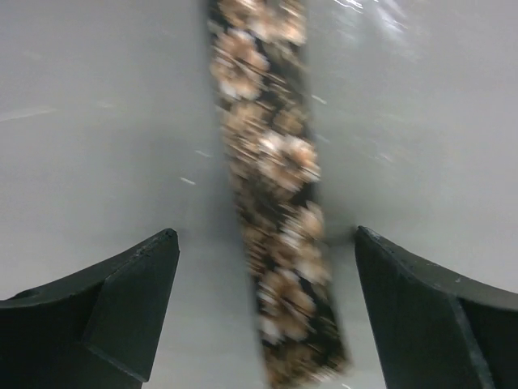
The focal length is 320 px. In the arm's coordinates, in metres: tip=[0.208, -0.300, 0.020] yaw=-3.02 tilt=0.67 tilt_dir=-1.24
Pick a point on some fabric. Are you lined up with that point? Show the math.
Fabric: pixel (257, 36)
Spot straight below the gripper: (265, 235)
Error right in the image ≈ -0.002 m
Error up in the image ≈ 0.086 m
Image right, in the arm's axes = (cos(yaw), sin(yaw)) = (cos(-3.02), sin(-3.02)) = (-0.993, -0.121)
Image up, in the arm's axes = (-sin(yaw), cos(yaw)) = (0.121, -0.993)
Move = error right × image right + error up × image up = -0.002 × (-0.993, -0.121) + 0.086 × (0.121, -0.993) = (0.012, -0.085) m
New position = tip + move = (0.208, -0.300) + (0.012, -0.085) = (0.220, -0.385) m
Distance to move = √(0.012² + (-0.085)²) = 0.086 m
Lined up (within 0.02 m)? 0.086 ≥ 0.02, so no
